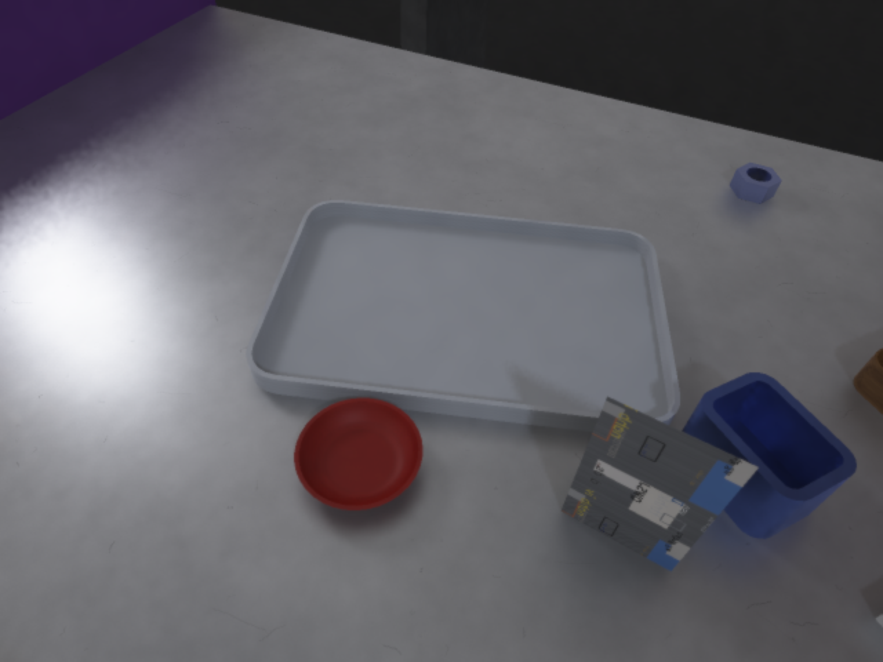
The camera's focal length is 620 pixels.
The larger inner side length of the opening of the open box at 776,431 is 6.9 centimetres.
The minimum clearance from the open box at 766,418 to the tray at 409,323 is 0.9 centimetres.
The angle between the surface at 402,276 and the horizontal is 0°.
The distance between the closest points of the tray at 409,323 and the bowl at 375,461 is 0.5 centimetres.
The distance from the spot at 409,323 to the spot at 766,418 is 26.7 centimetres.
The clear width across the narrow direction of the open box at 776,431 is 4.8 centimetres.
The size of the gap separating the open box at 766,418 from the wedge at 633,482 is 0.8 centimetres.
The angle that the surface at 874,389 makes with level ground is 90°.
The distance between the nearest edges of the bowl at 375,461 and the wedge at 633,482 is 9.4 centimetres.
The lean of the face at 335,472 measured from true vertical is 90°.
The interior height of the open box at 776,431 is 4.5 centimetres.
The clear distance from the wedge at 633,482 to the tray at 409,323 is 0.9 centimetres.
